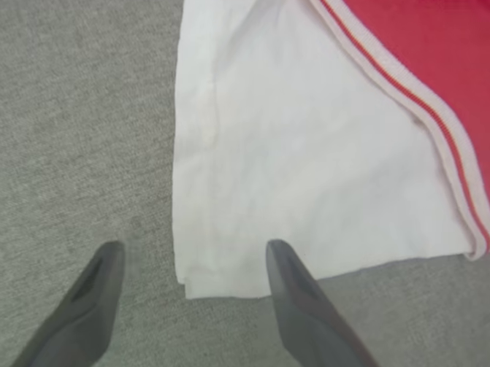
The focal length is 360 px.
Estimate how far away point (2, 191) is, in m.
0.137
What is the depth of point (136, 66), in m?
0.150
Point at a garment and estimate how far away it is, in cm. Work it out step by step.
Pixel: (307, 167)
Endpoints: (174, 143), (419, 122)
Size in the image = sqrt((419 - 174)^2 + (143 - 122)^2) = 246 px
Real size ≈ 10.8 cm
Distance from the camera = focal length * real size / size in the image = 360 * 10.8 / 246 = 15.8 cm
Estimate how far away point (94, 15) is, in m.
0.153
